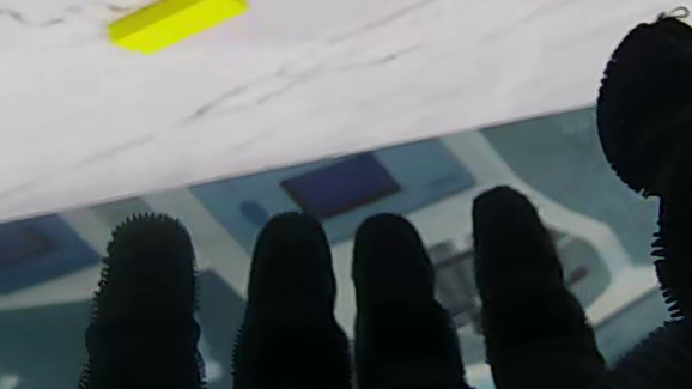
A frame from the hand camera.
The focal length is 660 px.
farther object (the point at <625, 269> | the point at <315, 35>)	the point at <625, 269>
which nearer the point at <375, 324> or the point at <228, 81>	the point at <375, 324>
further back: the point at <643, 316> or the point at <4, 107>	the point at <643, 316>
the point at <636, 256> depth (from camera)	85.9 centimetres
